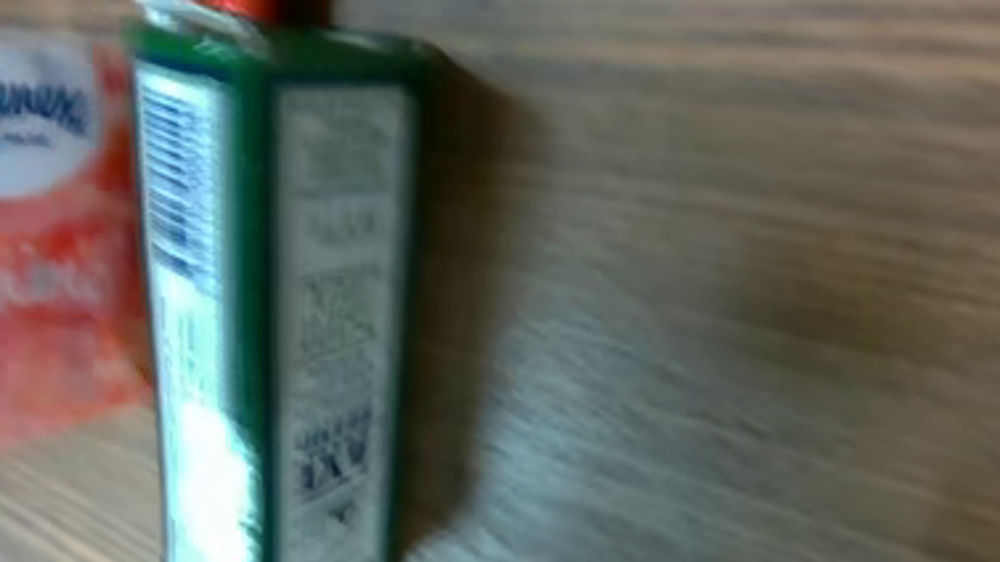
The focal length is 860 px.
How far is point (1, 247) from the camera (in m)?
0.14
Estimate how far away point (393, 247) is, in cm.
13.0
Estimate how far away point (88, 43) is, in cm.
15.3
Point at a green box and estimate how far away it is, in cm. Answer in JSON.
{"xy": [279, 110], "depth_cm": 10.5}
